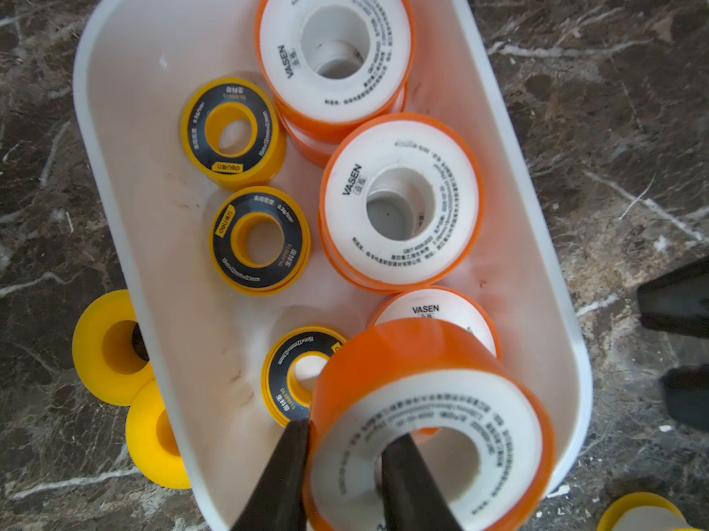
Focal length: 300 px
Are the camera and the point at (x=136, y=251) separated by more than 3in? (yes/no)

Yes

Guess how far the point at (x=156, y=444) is from the lens. Measure in inches. Roughly is fine. Just the number.

6

Depth to the point at (x=159, y=235), please. Measure in inches. Roughly is fine. Just the number.

5

Which one is more in the foreground, the point at (x=191, y=90) or the point at (x=441, y=158)?

point at (x=441, y=158)

Tell me if the point at (x=139, y=122) is farther away than the point at (x=687, y=288). (yes/no)

Yes

